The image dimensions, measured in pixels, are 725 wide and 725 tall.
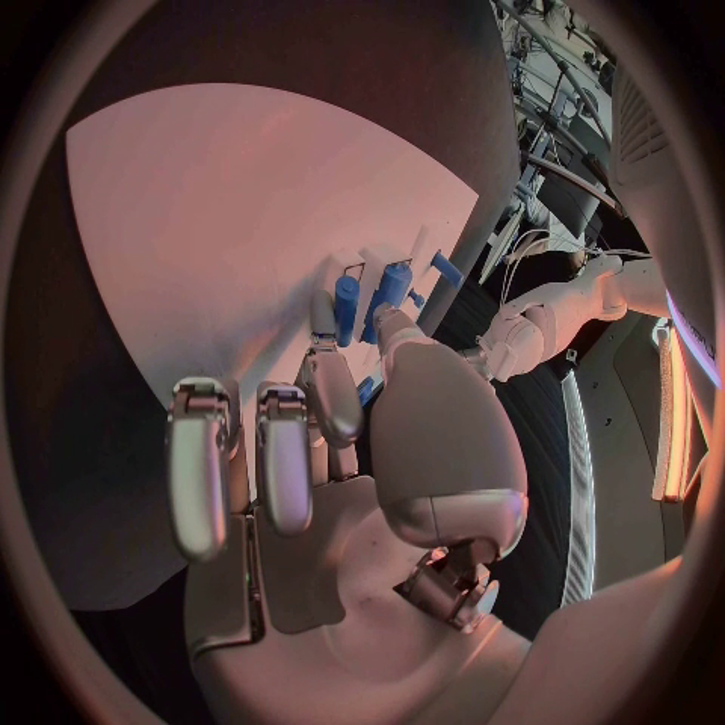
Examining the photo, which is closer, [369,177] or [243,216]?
[243,216]

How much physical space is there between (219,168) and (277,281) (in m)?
0.06

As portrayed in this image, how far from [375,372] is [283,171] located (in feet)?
1.08

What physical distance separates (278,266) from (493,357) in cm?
37.6

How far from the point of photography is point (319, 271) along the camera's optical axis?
0.12 m

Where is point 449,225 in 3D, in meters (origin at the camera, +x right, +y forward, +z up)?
(0.118, 0.226, 0.141)

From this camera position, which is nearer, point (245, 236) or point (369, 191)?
point (245, 236)

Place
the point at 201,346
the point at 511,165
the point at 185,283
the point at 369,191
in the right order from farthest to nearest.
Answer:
the point at 511,165, the point at 369,191, the point at 201,346, the point at 185,283

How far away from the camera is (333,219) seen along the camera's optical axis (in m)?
0.10

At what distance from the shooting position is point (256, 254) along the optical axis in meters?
0.08

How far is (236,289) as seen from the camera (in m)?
0.08

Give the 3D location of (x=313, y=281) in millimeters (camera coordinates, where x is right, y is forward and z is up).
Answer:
(-28, 120, 39)

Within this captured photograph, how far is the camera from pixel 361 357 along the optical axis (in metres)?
0.27

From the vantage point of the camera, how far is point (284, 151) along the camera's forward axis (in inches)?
2.44

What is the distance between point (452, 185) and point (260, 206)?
0.20 meters

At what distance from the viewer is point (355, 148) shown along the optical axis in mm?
83

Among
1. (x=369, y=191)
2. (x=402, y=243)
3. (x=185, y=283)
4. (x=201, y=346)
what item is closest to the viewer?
(x=185, y=283)

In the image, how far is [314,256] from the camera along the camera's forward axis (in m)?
0.11

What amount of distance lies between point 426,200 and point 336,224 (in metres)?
0.11

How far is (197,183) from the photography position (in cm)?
4.6

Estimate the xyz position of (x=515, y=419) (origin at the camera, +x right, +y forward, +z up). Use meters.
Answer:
(1.201, 1.255, -0.351)

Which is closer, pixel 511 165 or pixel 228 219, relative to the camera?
pixel 228 219

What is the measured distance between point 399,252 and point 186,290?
14.4 centimetres
